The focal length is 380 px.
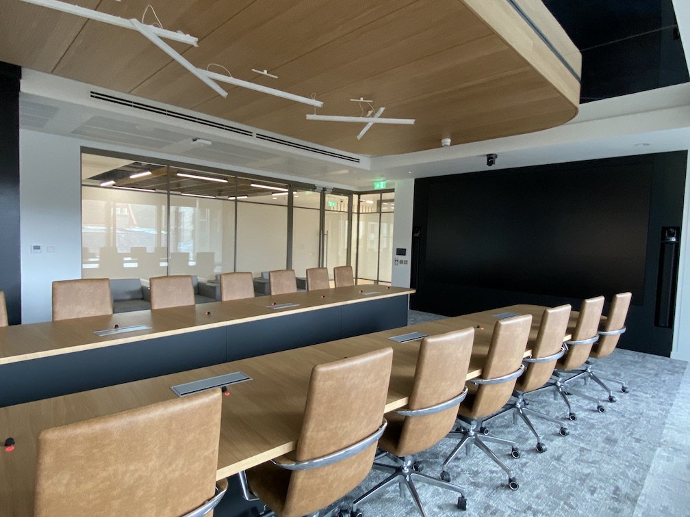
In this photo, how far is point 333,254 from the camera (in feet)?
35.3

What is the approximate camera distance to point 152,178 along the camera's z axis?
7.12 m

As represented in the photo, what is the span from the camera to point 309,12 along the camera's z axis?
7.75ft

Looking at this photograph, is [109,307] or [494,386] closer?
[494,386]

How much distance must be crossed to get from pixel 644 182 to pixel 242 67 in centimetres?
616

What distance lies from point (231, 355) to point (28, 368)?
62.2 inches

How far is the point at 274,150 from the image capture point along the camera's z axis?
6234mm

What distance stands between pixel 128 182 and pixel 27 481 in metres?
6.68

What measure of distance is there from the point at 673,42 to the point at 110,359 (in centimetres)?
549

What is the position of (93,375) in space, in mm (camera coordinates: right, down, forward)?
(-1894, 879, 2844)

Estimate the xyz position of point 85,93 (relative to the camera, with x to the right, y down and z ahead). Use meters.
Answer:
(-2.93, -1.87, 4.27)

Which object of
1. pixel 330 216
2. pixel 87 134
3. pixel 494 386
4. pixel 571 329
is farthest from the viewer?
pixel 330 216

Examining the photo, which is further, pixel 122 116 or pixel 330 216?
pixel 330 216

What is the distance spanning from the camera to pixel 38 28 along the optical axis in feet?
9.27

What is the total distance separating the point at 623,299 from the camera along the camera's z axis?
3916 mm

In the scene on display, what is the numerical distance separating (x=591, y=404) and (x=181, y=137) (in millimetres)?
6262

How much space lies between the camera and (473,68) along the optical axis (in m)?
3.05

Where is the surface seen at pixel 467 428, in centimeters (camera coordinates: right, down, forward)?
(95, 132, 294)

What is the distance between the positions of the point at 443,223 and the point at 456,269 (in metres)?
1.07

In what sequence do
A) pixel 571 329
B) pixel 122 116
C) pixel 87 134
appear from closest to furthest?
pixel 571 329 → pixel 122 116 → pixel 87 134

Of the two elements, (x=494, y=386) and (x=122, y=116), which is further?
(x=122, y=116)

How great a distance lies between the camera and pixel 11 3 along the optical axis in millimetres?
2521

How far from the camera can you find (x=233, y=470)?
1.33 metres
